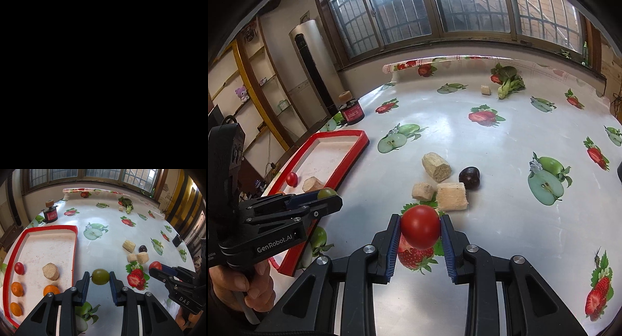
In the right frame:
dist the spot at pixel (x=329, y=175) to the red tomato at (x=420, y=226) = 24.3 cm
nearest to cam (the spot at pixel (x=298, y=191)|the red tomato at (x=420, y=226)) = the red tomato at (x=420, y=226)
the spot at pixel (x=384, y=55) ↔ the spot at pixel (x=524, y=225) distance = 172.2 cm
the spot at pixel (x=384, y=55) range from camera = 121.3 cm
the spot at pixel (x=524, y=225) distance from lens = 14.5 cm
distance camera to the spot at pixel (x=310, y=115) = 167.1 cm
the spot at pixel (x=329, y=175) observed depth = 27.3 cm
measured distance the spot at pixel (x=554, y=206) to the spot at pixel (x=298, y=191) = 44.5 cm
